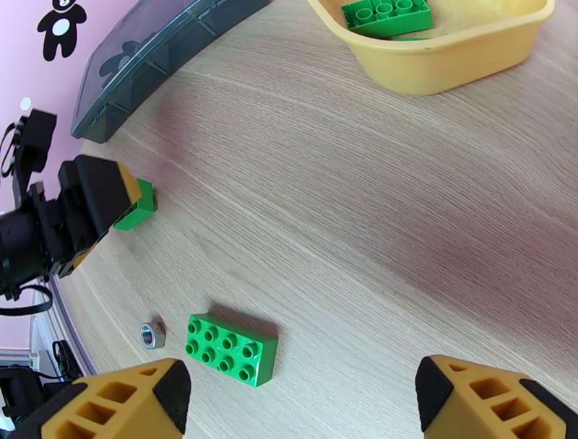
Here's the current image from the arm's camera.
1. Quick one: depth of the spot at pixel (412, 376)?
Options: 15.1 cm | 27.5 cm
15.1 cm
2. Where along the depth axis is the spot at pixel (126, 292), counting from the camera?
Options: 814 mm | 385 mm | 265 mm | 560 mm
265 mm
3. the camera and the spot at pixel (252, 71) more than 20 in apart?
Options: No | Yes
No
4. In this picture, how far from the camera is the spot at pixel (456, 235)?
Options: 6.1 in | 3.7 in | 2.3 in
6.1 in
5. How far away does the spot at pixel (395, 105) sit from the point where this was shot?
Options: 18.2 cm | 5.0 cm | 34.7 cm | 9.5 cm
18.2 cm
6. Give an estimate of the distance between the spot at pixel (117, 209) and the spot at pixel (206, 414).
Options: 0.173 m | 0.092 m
0.173 m
